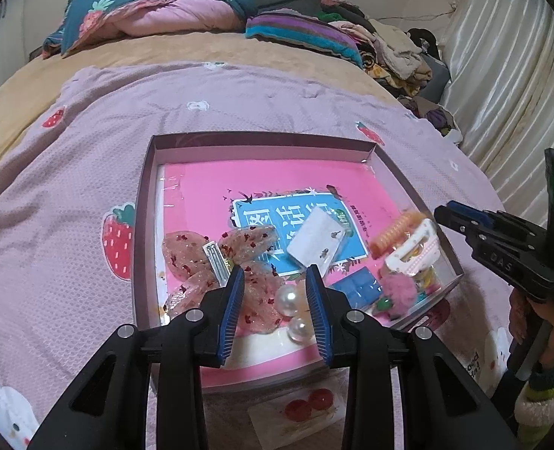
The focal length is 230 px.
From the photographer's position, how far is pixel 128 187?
192mm

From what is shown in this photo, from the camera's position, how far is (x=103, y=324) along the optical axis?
12.3 centimetres

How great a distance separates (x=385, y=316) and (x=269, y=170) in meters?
0.20

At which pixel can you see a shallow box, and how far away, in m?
(145,211), 0.163 m

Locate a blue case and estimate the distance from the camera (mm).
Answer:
[357, 288], 168 mm

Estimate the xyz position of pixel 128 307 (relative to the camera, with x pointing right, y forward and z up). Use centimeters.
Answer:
(-11.0, 13.9, -6.3)

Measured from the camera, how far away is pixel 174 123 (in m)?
0.26

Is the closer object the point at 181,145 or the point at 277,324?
the point at 277,324

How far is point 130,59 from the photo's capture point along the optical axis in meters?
0.44

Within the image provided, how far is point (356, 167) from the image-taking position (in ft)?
1.03

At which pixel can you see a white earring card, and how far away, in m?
(317, 241), 0.201 m

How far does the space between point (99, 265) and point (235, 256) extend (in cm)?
11.7

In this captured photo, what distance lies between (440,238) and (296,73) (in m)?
0.55

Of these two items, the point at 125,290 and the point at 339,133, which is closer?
the point at 125,290

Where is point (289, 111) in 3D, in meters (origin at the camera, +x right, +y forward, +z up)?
(0.022, 0.354, 0.189)

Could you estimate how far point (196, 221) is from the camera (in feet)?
0.65

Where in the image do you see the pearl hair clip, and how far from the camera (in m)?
(291, 310), 0.151 m

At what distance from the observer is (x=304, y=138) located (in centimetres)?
26.8

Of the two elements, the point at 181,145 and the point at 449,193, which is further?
the point at 449,193

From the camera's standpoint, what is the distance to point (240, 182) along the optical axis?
239 mm

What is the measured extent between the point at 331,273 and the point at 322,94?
43.1cm
